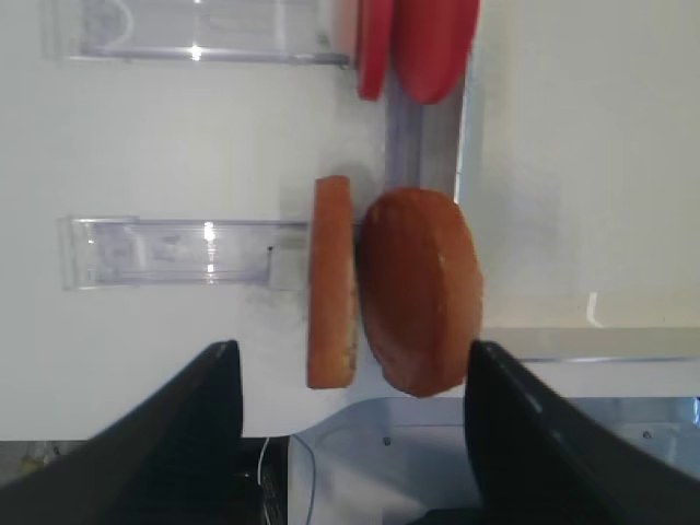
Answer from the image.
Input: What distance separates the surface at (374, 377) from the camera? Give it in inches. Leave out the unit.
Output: 12.2
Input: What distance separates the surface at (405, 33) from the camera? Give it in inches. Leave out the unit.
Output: 8.0
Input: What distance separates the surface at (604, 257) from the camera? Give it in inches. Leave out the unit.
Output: 11.8
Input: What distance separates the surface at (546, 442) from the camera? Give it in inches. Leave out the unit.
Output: 3.1
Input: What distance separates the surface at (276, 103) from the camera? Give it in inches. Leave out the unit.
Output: 10.7
